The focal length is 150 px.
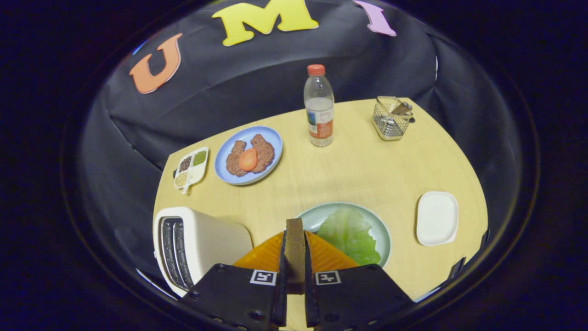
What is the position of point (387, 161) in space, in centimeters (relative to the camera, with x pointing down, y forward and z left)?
(-2.0, 32.6, -22.4)

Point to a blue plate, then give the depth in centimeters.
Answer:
[248,155], 37.3 centimeters

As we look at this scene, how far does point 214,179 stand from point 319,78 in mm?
392

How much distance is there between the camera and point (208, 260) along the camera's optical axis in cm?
11.6

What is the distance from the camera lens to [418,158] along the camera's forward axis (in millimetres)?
306

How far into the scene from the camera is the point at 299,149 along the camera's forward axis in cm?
39.6

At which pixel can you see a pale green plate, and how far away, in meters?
[381,236], 0.210 meters

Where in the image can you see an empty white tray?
(437,218)

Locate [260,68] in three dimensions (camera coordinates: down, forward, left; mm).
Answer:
(-422, 409, 141)

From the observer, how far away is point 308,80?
23.6 centimetres

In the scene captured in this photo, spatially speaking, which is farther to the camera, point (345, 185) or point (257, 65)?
point (257, 65)

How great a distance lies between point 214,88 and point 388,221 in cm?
72.1

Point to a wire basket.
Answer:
(391, 118)

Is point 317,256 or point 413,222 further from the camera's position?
point 413,222

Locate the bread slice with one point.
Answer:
[294, 248]

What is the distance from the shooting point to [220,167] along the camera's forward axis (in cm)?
37.7

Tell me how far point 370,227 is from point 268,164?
0.284m

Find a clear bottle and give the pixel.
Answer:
(319,106)

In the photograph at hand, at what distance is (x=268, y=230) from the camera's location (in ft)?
0.888

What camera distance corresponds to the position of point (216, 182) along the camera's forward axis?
1.214ft

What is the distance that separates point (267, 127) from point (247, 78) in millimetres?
262

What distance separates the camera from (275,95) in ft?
1.726

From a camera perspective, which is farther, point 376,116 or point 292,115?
point 292,115
